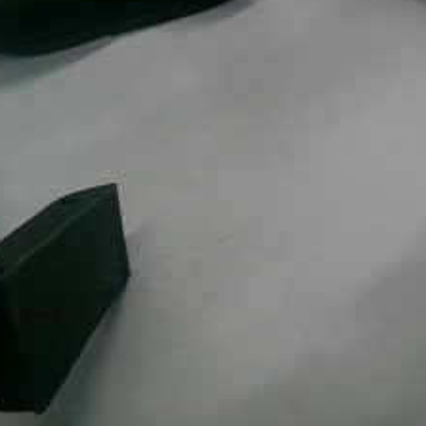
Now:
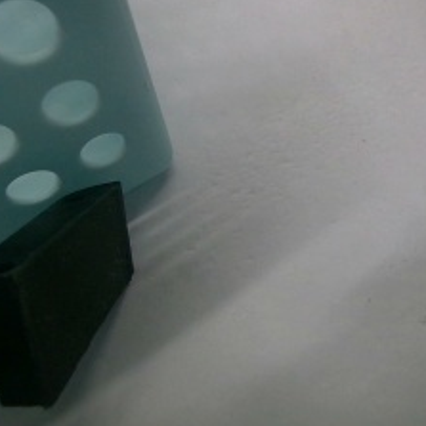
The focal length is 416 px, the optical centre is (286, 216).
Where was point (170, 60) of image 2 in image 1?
[10, 153]
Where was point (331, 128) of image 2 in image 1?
[186, 228]
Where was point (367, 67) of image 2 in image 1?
[234, 148]
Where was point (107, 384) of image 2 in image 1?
moved
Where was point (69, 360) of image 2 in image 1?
on the gripper
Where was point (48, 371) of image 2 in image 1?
on the gripper
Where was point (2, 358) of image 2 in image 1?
on the gripper
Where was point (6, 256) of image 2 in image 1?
on the gripper
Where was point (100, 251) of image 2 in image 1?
on the gripper
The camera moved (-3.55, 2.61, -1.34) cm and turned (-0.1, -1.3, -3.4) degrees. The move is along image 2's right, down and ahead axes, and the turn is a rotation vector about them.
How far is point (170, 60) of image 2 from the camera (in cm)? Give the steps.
Same point in image 1: (10, 153)
Lens distortion: small
Corrected for the turn = (10, 153) rotated by (0.1, 1.3, 3.4) degrees = (27, 137)
Shift in x = 27 - 170 = -143 px
Pixels from centre = 27 - 286 = -259 px
Depth = (focal length · move right - pixels from centre · move ahead) / shift = (416 · (-3.55) - (-259) · (-1.34)) / (-143) = (-1476.8 - 347.06) / (-143) = -1823.86 / (-143) = 12.8 cm
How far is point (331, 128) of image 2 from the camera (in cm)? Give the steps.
Same point in image 1: (186, 228)
Lens distortion: small
Corrected for the turn = (186, 228) rotated by (0.1, 1.3, 3.4) degrees = (195, 222)
Shift in x = 195 - 331 = -136 px
Pixels from centre = 195 - 286 = -91 px
Depth = (focal length · move right - pixels from centre · move ahead) / shift = (416 · (-3.55) - (-91) · (-1.34)) / (-136) = (-1476.8 - 121.94) / (-136) = -1598.74 / (-136) = 11.8 cm
